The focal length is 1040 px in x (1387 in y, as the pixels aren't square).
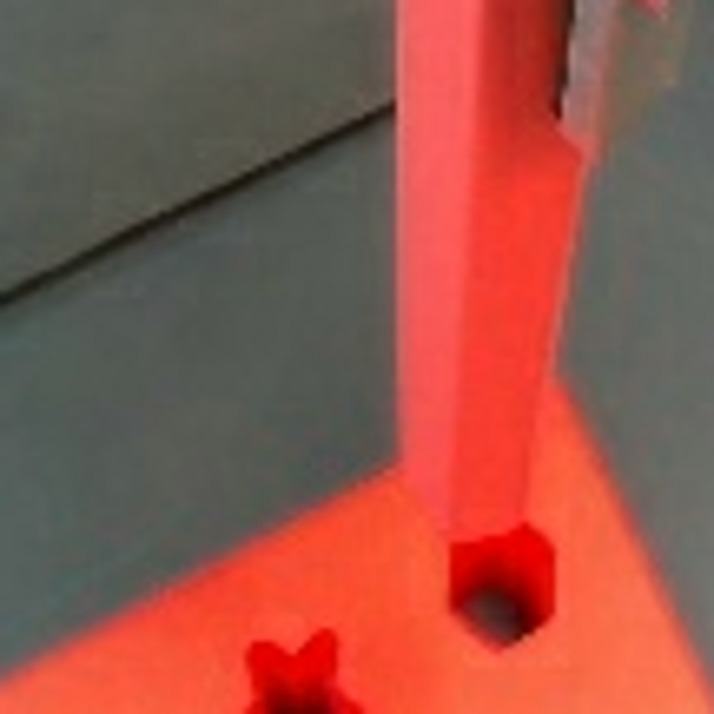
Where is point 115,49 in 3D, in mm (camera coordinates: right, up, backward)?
(-99, 95, -428)

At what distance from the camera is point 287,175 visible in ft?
1.518

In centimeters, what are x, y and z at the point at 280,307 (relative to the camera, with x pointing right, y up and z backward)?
(-3.1, 1.6, -43.5)

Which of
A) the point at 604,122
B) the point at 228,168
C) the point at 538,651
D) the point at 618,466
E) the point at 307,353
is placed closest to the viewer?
the point at 604,122

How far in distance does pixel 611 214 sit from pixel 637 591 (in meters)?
0.159

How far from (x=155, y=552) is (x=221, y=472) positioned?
3.2 centimetres

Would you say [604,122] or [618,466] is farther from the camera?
[618,466]

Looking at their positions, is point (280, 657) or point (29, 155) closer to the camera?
point (280, 657)

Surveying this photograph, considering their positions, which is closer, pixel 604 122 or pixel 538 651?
pixel 604 122

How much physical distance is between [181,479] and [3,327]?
95 millimetres

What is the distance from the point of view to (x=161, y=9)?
1.413 ft

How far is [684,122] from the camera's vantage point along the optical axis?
1.528 ft

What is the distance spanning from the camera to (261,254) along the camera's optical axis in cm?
44.6

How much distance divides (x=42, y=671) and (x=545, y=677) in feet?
0.495

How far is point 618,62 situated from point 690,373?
1.011ft

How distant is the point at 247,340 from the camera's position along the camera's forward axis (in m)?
0.429

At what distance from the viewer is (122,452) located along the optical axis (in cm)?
41.2

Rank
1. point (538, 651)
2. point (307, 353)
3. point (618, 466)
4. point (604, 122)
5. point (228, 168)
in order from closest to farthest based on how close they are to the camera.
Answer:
1. point (604, 122)
2. point (538, 651)
3. point (618, 466)
4. point (307, 353)
5. point (228, 168)

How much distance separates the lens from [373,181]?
460 millimetres

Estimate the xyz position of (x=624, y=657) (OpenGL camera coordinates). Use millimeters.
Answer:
(82, -69, -320)

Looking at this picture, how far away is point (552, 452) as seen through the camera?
1.140 feet

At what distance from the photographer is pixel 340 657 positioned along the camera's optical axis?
12.80 inches

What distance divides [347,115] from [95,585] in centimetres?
18.4
